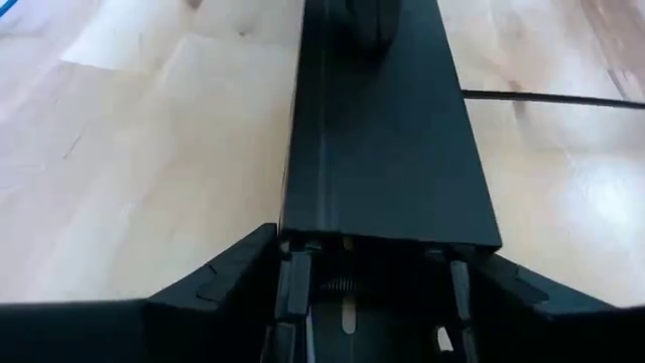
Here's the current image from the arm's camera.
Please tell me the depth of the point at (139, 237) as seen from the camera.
Approximately 4.8 inches.

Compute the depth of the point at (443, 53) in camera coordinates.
The depth is 4.6 inches.

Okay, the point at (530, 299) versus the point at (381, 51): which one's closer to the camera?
Pretty sure it's the point at (530, 299).

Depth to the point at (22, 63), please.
The camera is 5.9 inches from the point at (22, 63).

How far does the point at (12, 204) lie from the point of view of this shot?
Roughly 4.6 inches from the viewpoint.

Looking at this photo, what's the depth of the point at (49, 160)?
Looks like 5.0 inches.

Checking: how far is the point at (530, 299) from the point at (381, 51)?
3.5 inches

